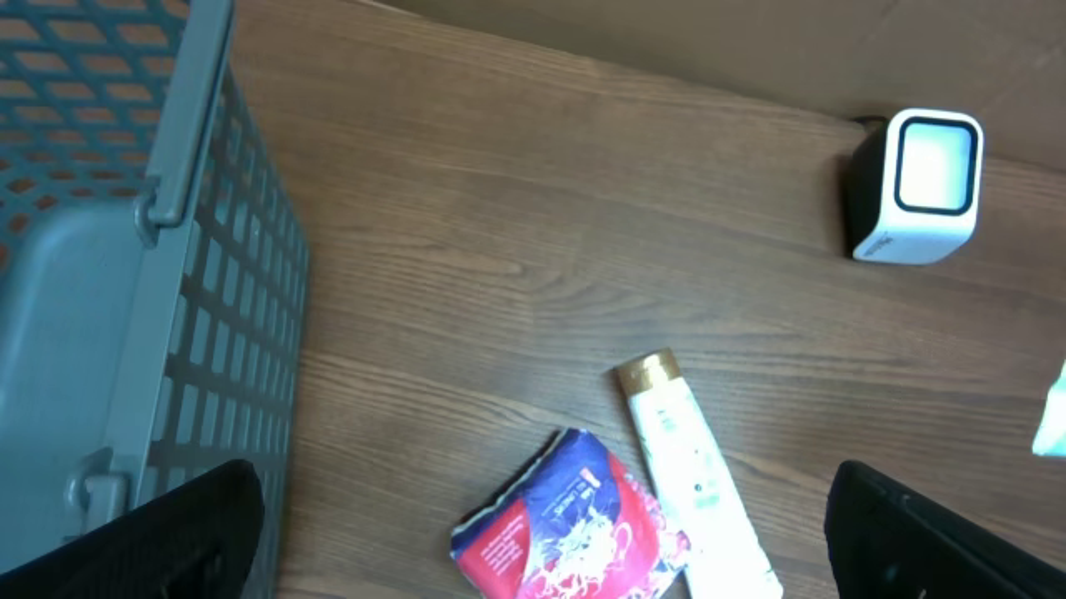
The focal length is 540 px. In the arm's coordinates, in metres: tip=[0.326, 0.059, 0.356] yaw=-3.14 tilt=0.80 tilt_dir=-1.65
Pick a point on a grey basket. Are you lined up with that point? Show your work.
Grey basket: pixel (154, 247)
Where the gripper would land if lowered vertically: (493, 490)
Gap right in the picture ≈ -0.139 m
Gap up in the picture ≈ 0.087 m
Picture right, in the arm's axes = (cos(yaw), sin(yaw)) = (cos(-3.14), sin(-3.14)) = (-1.000, -0.002)
Picture up, in the arm's axes = (-sin(yaw), cos(yaw)) = (0.002, -1.000)
Move = gap right × picture right + gap up × picture up = -0.139 × (-1.000, -0.002) + 0.087 × (0.002, -1.000) = (0.139, -0.087) m
New position = tip + move = (0.326, 0.059) + (0.139, -0.087) = (0.465, -0.028) m
Distance to move = √(0.139² + (-0.087)²) = 0.164 m
Lined up (within 0.02 m)? 0.164 ≥ 0.02, so no
